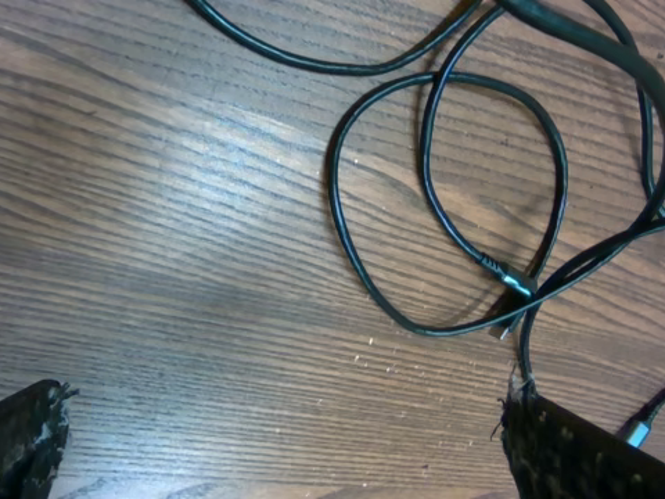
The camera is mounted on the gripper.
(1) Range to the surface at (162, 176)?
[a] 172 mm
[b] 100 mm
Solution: a
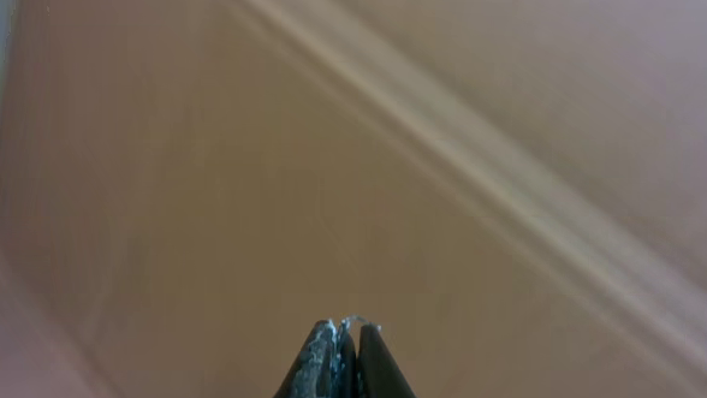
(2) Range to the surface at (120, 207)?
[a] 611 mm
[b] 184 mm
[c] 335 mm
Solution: c
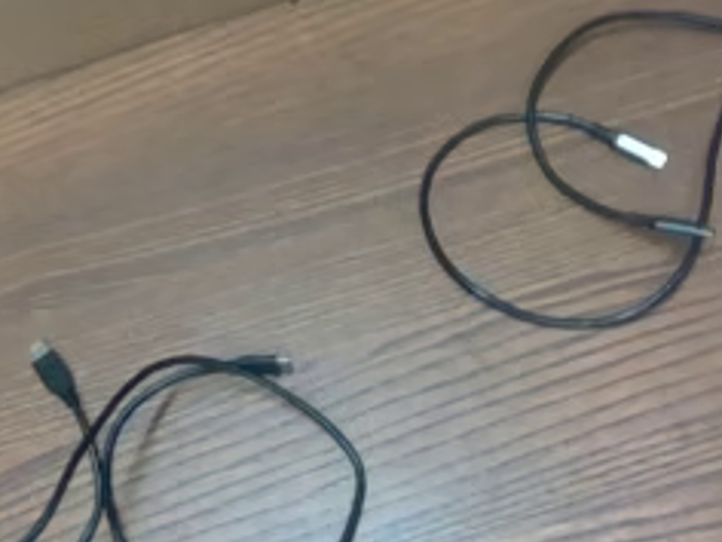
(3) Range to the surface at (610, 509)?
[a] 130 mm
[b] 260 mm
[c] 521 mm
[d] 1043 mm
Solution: c
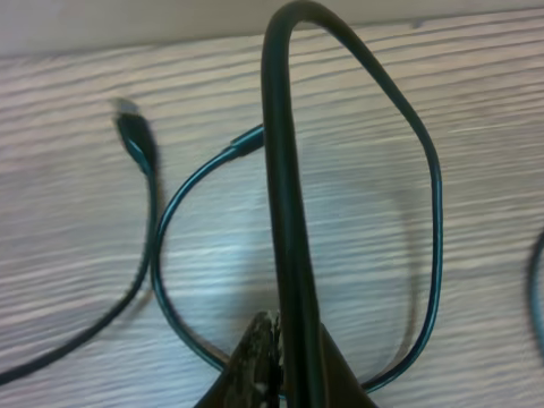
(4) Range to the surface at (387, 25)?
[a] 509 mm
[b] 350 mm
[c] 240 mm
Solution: c
